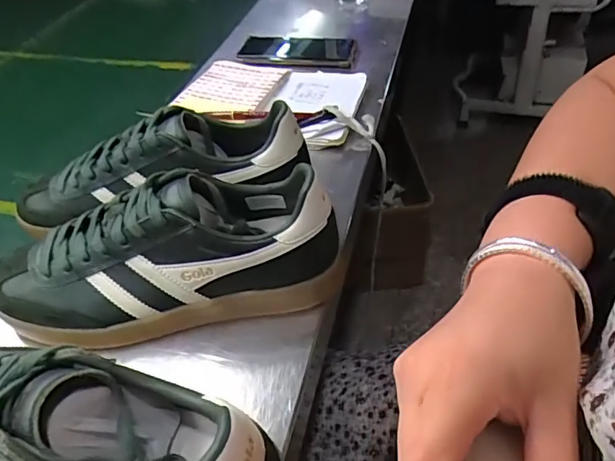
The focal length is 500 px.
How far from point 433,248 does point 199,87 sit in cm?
96.4

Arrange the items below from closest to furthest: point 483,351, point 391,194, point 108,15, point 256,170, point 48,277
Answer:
point 483,351, point 48,277, point 256,170, point 108,15, point 391,194

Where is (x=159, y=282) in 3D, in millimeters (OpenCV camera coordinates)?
(-104, 37, 358)

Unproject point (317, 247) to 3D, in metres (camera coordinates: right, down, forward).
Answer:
(0.008, 0.012, 0.365)

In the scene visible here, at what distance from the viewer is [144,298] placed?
0.36m

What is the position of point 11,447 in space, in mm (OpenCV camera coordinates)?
(-132, 97, 230)

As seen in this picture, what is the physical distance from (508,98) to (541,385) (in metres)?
1.65

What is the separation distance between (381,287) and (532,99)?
0.93 metres

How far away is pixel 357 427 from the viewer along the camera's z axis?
0.49 m

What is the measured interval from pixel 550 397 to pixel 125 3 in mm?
1233

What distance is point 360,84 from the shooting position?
24.67 inches

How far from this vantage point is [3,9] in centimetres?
112.3

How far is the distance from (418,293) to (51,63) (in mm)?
943

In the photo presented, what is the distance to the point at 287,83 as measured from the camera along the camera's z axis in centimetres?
63.1

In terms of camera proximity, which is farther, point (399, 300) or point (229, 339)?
point (399, 300)

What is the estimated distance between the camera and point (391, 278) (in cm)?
126.2

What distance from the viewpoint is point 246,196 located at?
1.277ft

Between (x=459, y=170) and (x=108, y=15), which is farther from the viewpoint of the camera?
(x=459, y=170)

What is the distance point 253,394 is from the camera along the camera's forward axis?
1.133 feet

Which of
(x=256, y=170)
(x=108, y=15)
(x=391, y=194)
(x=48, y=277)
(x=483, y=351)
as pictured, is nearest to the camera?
(x=483, y=351)

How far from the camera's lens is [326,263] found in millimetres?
378

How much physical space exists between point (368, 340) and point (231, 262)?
0.90 meters

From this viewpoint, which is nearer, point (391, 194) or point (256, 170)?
point (256, 170)
